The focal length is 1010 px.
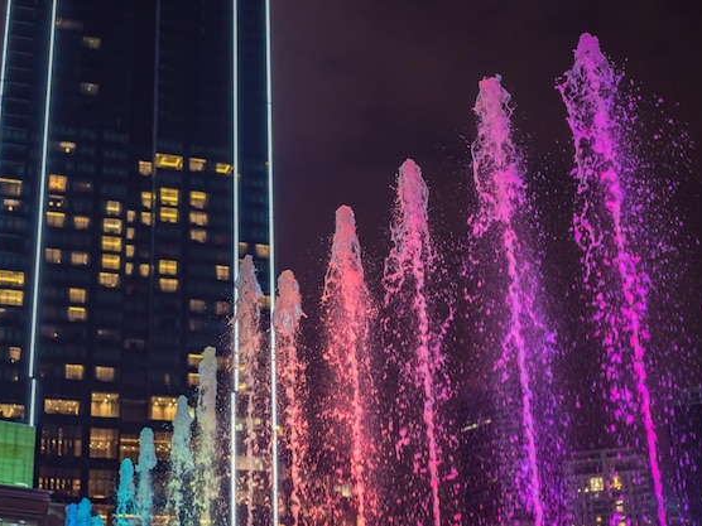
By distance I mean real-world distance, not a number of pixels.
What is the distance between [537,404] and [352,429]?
52.7 feet

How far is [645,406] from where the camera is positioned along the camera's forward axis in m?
35.4

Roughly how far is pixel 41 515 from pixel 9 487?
3.27 metres

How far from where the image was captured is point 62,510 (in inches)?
2864

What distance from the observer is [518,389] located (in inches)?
2332

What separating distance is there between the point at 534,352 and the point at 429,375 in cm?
763

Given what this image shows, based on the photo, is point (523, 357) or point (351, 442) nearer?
point (523, 357)

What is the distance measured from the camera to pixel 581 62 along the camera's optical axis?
113ft

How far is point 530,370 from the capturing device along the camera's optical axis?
4447 cm

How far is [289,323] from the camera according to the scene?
7748 centimetres

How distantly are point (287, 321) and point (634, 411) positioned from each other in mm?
29721

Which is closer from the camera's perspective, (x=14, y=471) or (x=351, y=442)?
(x=14, y=471)

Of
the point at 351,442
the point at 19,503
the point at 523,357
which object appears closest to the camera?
the point at 523,357

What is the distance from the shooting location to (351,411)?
56531 millimetres

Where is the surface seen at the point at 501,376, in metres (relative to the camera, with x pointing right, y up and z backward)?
(9.89, -7.45, -66.54)

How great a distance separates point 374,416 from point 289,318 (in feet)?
46.8

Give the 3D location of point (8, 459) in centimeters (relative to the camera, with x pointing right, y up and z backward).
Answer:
(-2234, -1284, -6604)

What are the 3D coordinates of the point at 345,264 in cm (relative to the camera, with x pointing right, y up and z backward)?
(-27, -6, -4781)

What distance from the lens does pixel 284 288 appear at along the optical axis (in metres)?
66.7

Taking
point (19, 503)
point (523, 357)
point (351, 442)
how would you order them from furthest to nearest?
point (351, 442)
point (19, 503)
point (523, 357)

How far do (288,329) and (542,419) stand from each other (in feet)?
76.5

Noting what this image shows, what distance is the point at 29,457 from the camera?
2681 inches
